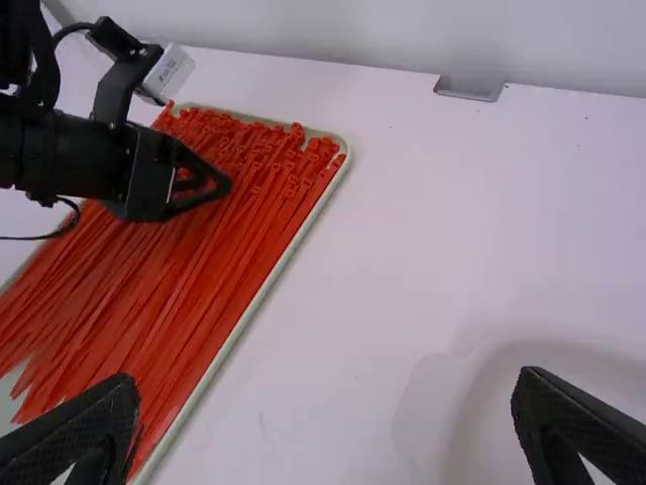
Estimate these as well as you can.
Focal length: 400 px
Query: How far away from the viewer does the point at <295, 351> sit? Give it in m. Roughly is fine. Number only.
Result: 0.29
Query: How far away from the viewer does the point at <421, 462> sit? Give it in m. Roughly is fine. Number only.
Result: 0.24
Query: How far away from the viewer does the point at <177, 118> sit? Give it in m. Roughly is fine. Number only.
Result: 0.48
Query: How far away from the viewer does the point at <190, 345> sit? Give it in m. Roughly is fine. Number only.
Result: 0.31
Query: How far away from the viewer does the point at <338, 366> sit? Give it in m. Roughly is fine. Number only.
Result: 0.28
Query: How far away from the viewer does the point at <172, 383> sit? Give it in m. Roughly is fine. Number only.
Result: 0.30
